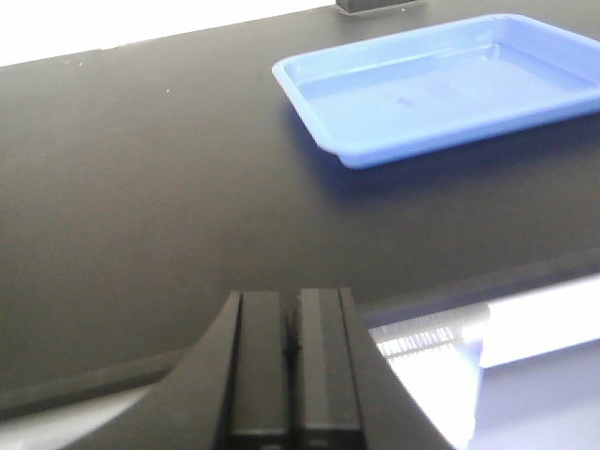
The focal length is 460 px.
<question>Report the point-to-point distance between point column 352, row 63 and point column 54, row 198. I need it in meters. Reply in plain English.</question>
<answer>roughly 0.372 metres</answer>
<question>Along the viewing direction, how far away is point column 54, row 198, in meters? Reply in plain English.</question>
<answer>It's roughly 0.426 metres from the lens.</answer>
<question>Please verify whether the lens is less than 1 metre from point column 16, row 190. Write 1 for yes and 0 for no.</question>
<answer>1</answer>
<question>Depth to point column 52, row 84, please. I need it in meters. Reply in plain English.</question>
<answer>Approximately 0.691 metres.</answer>
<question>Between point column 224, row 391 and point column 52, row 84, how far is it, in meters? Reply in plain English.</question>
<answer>I'd say 0.735 metres.</answer>
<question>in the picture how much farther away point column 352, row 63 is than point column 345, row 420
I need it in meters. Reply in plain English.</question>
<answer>Point column 352, row 63 is 0.506 metres farther back.</answer>
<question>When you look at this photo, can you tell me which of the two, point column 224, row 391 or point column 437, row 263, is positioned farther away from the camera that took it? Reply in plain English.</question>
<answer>Point column 437, row 263, it's more distant.</answer>
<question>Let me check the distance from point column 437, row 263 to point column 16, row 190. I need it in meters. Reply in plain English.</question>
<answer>They're about 0.391 metres apart.</answer>
